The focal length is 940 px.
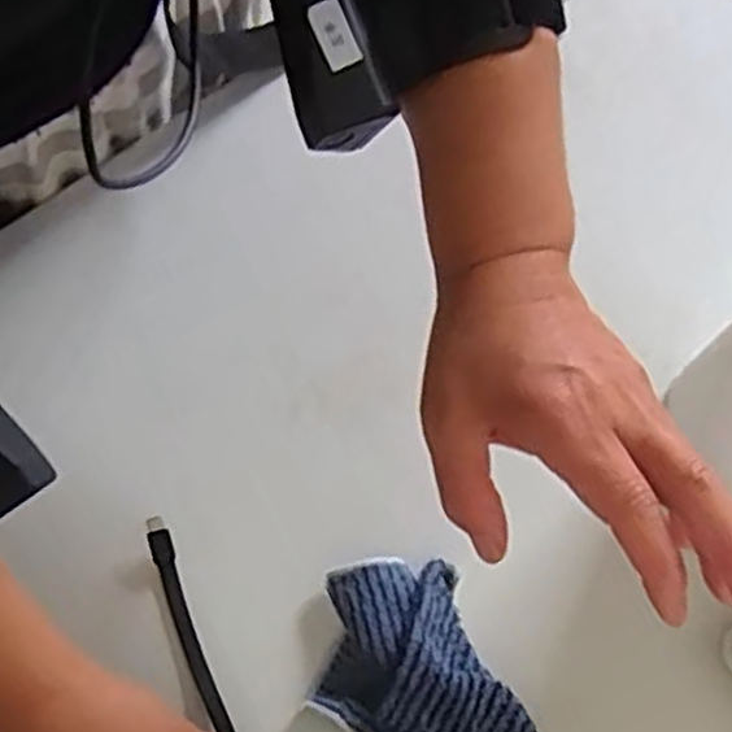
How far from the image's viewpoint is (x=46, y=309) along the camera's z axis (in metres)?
0.527

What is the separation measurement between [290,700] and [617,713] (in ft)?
0.536

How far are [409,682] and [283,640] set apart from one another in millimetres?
70

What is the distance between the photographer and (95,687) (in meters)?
0.364

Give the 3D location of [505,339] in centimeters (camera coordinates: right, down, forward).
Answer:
(4.8, -0.9, 33.5)

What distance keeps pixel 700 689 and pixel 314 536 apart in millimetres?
206

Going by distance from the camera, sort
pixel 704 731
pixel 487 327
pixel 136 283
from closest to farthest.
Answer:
pixel 487 327 → pixel 704 731 → pixel 136 283

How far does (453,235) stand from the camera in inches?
14.21

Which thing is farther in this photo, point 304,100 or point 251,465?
point 251,465

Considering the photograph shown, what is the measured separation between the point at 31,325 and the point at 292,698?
252 mm

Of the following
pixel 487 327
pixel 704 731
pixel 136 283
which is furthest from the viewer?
pixel 136 283

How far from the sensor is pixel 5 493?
1.090 feet

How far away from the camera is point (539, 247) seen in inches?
14.04

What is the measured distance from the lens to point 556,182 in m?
0.359

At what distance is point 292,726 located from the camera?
44.9 centimetres

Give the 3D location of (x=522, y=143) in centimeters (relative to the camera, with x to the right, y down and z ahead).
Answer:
(5.5, -7.8, 35.2)

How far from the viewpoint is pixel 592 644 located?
46.3cm

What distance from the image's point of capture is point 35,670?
351 mm

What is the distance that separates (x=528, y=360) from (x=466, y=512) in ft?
0.202

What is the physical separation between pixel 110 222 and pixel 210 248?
0.059 m

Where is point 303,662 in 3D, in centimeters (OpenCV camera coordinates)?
(-3.2, 15.0, 46.0)

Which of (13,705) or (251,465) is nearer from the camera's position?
(13,705)

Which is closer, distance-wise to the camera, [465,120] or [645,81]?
[465,120]
